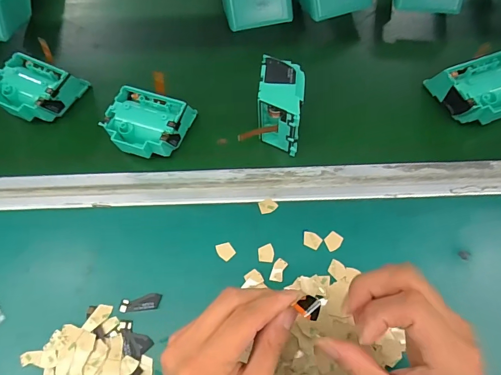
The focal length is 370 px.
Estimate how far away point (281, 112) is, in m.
0.355
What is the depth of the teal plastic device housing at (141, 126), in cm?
39.8
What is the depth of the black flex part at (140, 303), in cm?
33.4
